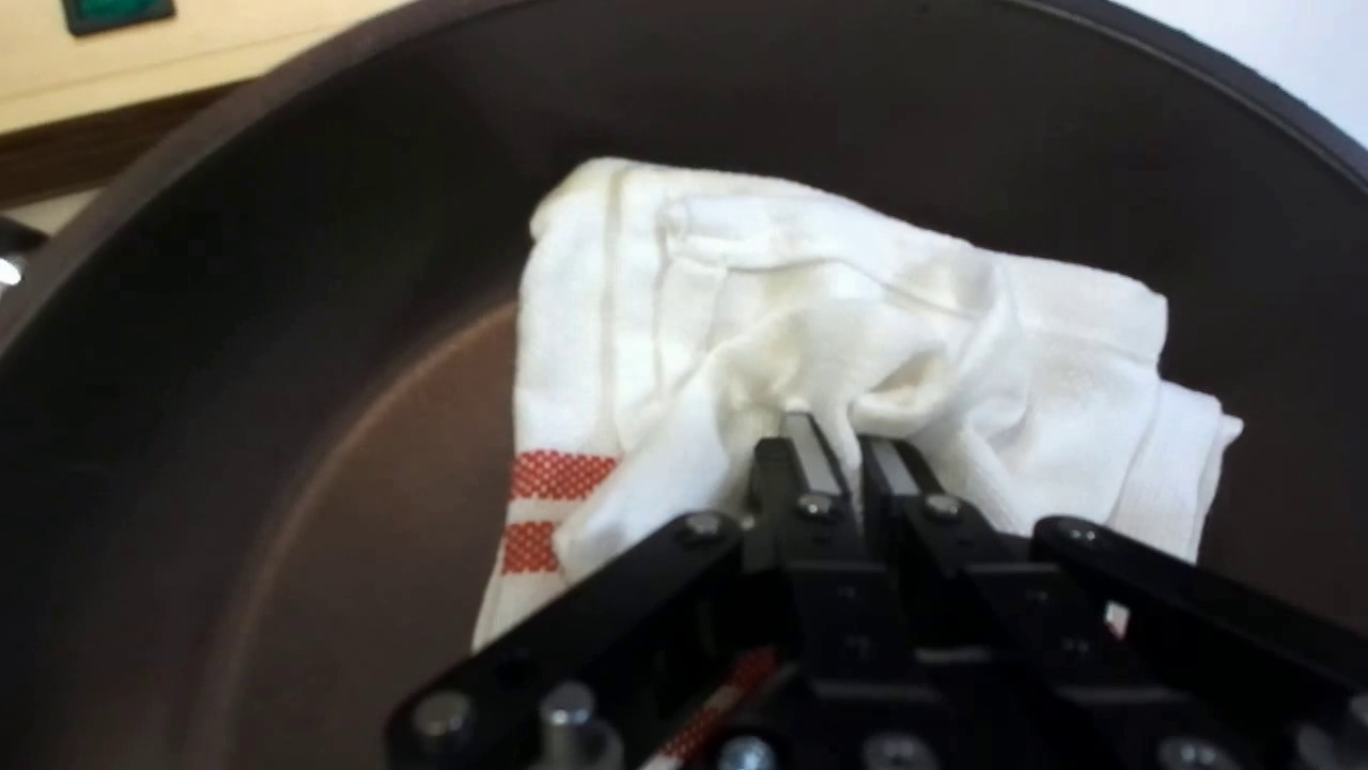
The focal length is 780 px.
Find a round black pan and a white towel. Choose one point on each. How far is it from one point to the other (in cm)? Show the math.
Round black pan: pixel (259, 317), depth ≈ 15.9 cm
White towel: pixel (739, 301), depth ≈ 15.6 cm
Gap in the image plane ≈ 9.7 cm
Depth gap = 15.9 - 15.6 = 0.3 cm
Total distance = sqrt(gap in the image plane^2 + depth gap^2) = sqrt(9.7^2 + 0.3^2) = 9.7 cm
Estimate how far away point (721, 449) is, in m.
0.15
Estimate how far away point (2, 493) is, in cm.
14.0
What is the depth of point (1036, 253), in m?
0.17
